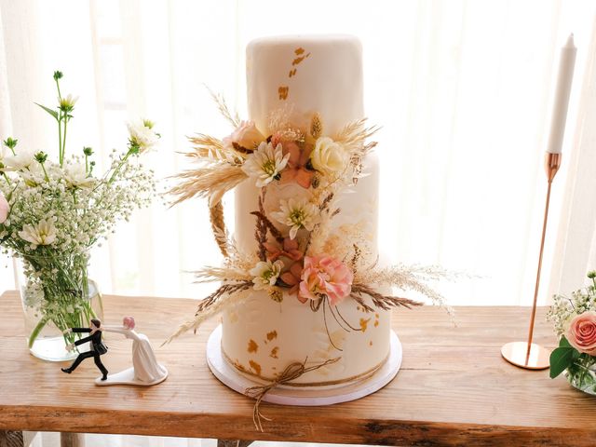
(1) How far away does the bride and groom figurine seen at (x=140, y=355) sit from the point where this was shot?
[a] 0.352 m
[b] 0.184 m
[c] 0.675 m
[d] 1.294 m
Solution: [d] 1.294 m
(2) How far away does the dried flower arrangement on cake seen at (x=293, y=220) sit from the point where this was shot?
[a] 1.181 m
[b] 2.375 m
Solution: [a] 1.181 m
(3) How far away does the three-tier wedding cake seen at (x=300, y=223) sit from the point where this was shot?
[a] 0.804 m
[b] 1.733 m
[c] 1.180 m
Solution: [c] 1.180 m
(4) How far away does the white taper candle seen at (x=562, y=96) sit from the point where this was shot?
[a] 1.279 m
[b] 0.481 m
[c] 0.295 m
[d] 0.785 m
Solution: [a] 1.279 m
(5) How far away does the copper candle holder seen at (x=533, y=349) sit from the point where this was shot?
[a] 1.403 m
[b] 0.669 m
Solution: [a] 1.403 m
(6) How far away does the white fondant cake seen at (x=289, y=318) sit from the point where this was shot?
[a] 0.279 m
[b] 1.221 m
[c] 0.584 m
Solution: [b] 1.221 m
